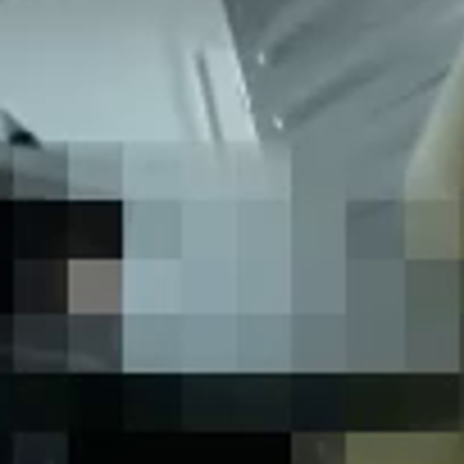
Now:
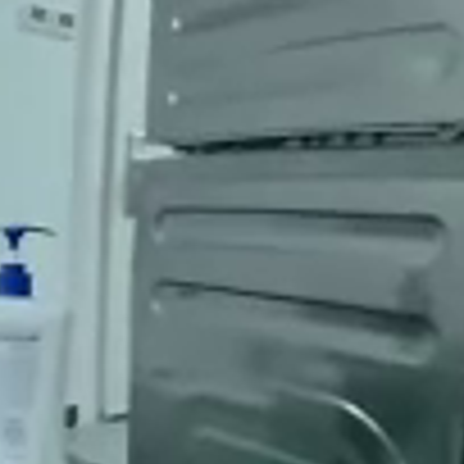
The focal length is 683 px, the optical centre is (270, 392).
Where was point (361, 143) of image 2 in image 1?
out of view
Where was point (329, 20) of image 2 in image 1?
[415, 71]
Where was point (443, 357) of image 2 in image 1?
out of view
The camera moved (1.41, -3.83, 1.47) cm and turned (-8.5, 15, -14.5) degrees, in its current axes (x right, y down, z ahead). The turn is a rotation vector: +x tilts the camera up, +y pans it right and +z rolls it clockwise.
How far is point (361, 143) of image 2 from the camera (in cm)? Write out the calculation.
In image 1: out of view, so can't triangulate
Estimated depth ≈ 64.3 cm
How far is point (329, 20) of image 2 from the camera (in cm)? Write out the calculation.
In image 1: (415, 71)
Lens distortion: too large to triangulate
Estimated depth ≈ 63.5 cm
